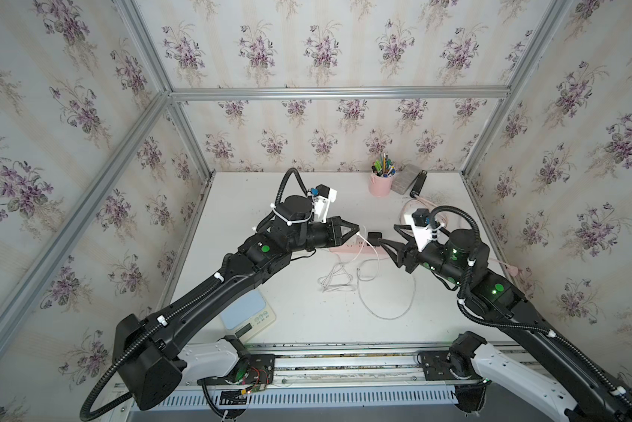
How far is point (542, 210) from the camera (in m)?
0.866
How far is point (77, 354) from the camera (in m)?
0.624
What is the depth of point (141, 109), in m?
0.837
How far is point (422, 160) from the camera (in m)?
1.230
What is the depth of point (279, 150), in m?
1.167
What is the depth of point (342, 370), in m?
0.753
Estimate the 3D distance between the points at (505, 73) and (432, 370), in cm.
96.8
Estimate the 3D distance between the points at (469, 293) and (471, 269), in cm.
4.8
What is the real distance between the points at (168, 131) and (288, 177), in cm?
69.4
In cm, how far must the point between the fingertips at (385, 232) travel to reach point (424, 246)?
11.1
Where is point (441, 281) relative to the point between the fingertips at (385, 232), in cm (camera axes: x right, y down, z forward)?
10.8, 9.8, -8.1
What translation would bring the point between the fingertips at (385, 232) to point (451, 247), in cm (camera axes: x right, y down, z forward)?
9.1, 0.8, -16.7
